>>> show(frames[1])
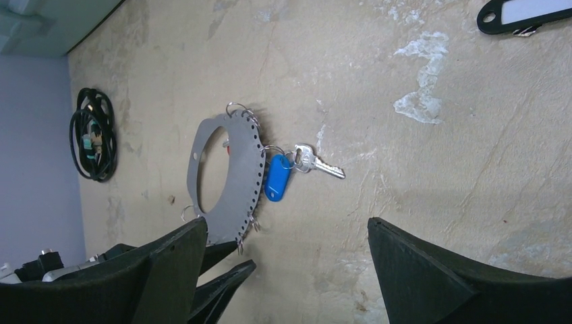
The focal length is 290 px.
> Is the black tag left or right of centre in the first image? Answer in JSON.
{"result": "right"}
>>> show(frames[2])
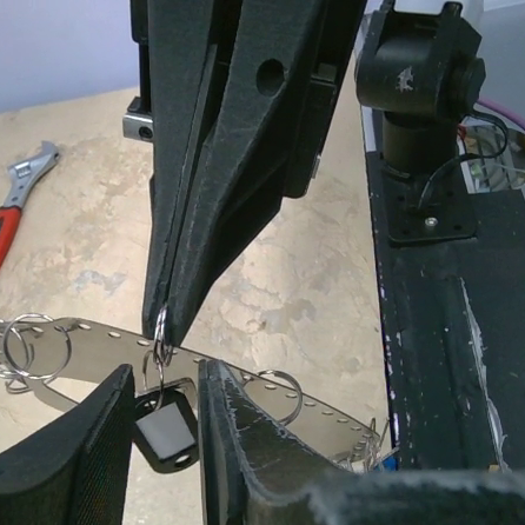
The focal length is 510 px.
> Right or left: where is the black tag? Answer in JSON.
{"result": "left"}
